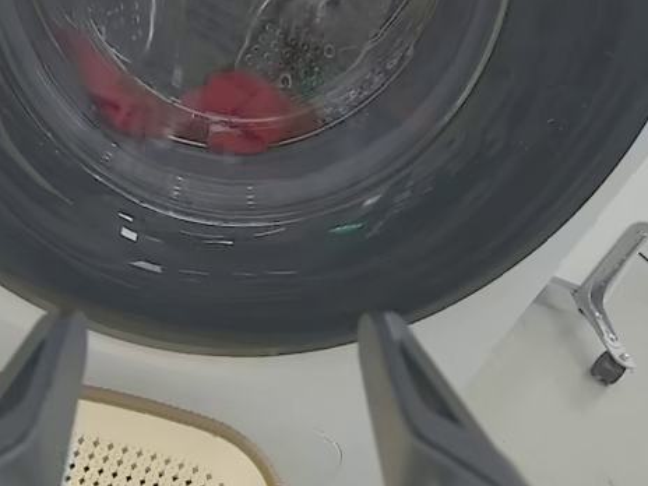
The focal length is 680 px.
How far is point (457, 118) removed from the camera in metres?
0.424

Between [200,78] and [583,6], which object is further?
[200,78]

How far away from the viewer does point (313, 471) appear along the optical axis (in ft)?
2.018

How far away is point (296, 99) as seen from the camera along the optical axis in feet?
1.590

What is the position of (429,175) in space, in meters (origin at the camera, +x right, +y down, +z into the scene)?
(0.063, -0.040, 0.431)

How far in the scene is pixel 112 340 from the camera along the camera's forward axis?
489mm

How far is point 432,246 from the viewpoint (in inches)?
17.29

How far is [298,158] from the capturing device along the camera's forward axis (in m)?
0.481

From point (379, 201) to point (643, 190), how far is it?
0.876 metres

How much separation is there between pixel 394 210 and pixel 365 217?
19 millimetres

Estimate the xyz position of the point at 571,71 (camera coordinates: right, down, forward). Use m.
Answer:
(0.135, -0.093, 0.396)

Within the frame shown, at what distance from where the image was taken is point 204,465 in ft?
1.739

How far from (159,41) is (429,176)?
0.657ft

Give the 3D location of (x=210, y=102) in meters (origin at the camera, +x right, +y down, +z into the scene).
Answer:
(-0.083, -0.102, 0.495)

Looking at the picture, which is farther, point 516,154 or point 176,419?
point 176,419

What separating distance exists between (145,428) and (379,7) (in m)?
0.346

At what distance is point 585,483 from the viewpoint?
3.122 ft

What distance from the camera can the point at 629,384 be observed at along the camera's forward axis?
1240 millimetres

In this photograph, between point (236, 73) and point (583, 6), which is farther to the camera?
point (236, 73)

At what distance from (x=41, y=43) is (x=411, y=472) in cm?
40.0

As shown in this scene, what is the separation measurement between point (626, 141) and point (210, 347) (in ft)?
0.921
